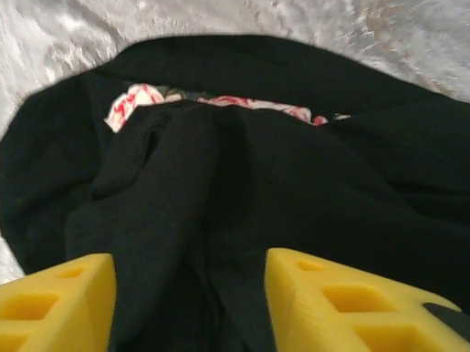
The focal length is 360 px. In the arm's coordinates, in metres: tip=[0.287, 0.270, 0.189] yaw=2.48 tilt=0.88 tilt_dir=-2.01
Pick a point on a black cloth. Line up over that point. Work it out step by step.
Black cloth: pixel (199, 187)
Spot straight below the gripper: (242, 277)
Offset right in the image ≈ -0.011 m
Offset up in the image ≈ 0.038 m
Image right, in the arm's axes = (cos(yaw), sin(yaw)) = (cos(2.48), sin(2.48)) = (-0.789, 0.614)
Image up, in the arm's axes = (-sin(yaw), cos(yaw)) = (-0.614, -0.789)
Move = offset right × image right + offset up × image up = -0.011 × (-0.789, 0.614) + 0.038 × (-0.614, -0.789) = (-0.015, -0.037) m
New position = tip + move = (0.287, 0.270) + (-0.015, -0.037) = (0.272, 0.233) m
Distance to move = √((-0.015)² + (-0.037)²) = 0.040 m
Lined up before moving (within 0.02 m)? 0.040 ≥ 0.02, so no
